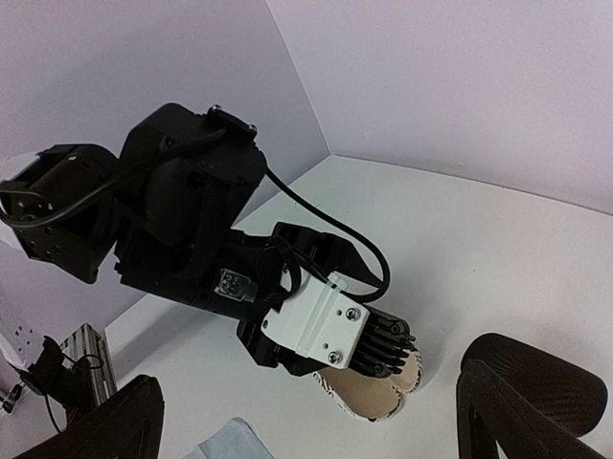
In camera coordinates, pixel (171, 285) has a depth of 19.2 centimeters.
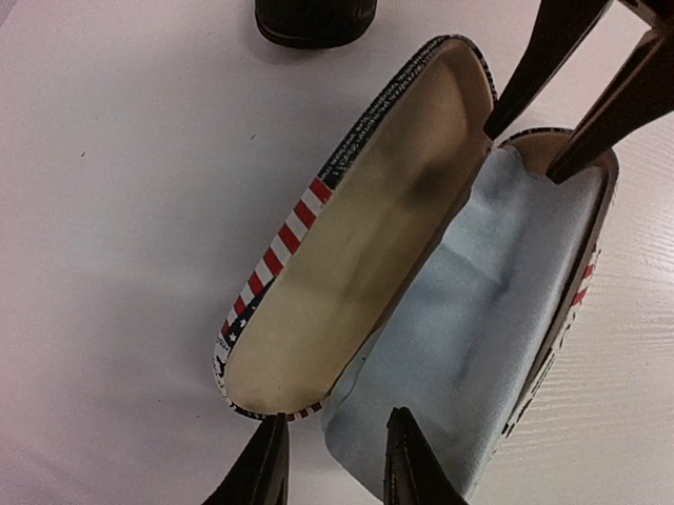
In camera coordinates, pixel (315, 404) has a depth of 12.8 centimeters.
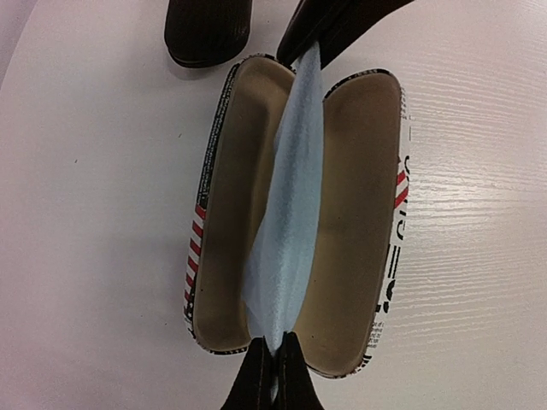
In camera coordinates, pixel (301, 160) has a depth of 8.5 centimeters.
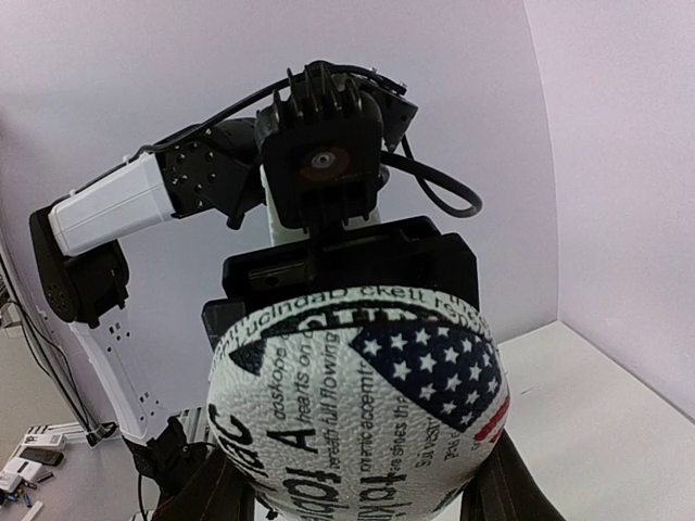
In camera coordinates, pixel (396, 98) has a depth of 18.9 centimeters.
